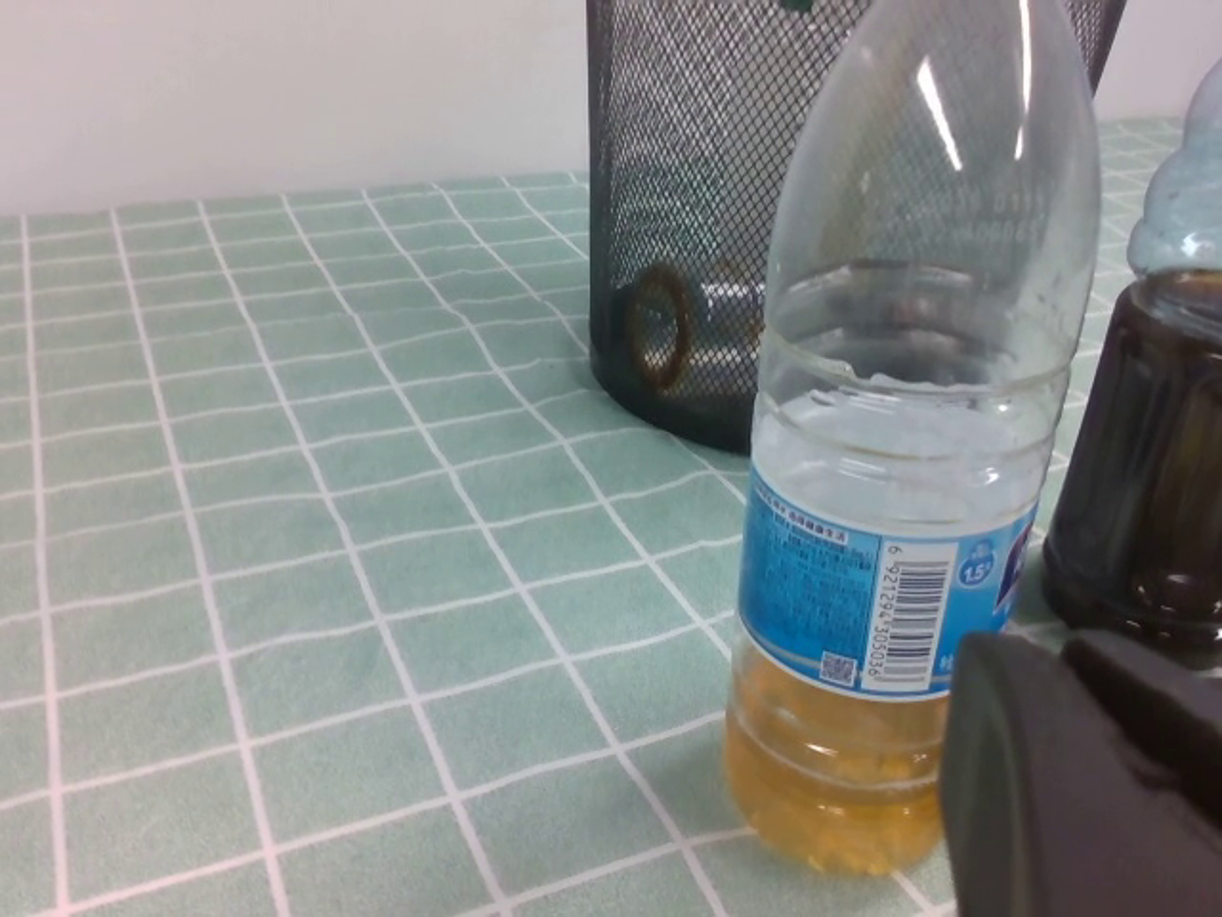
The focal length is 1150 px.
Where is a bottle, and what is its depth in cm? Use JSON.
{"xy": [930, 258], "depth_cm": 21.7}
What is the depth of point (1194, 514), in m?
0.326
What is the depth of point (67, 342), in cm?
52.0
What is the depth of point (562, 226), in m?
0.672
